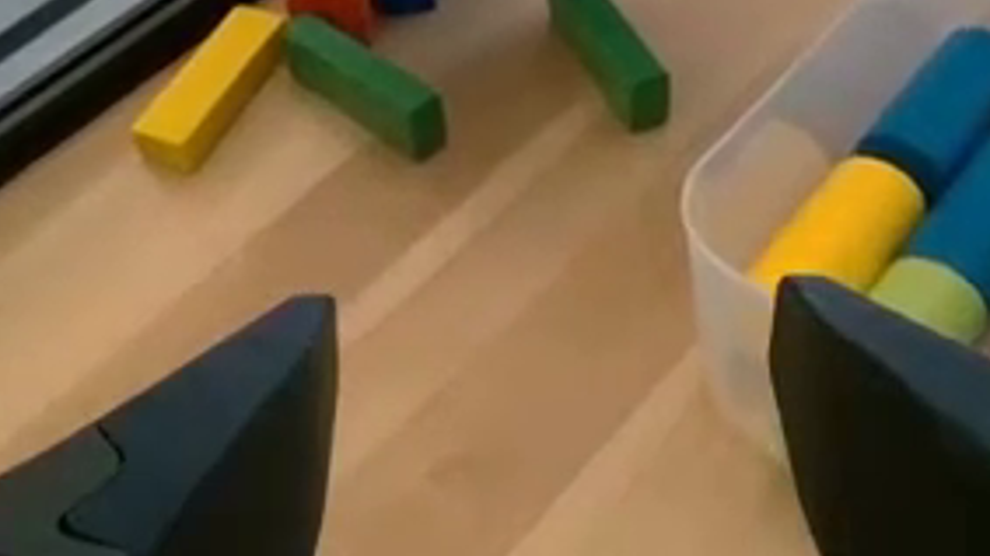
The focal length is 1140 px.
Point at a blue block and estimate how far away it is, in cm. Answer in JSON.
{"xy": [946, 110], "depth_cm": 34.8}
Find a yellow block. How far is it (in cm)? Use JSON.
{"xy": [183, 124], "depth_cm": 41.9}
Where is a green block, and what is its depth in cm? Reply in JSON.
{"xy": [596, 29], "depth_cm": 41.5}
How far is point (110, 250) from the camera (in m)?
0.401
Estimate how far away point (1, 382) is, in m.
0.370
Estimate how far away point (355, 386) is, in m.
0.348
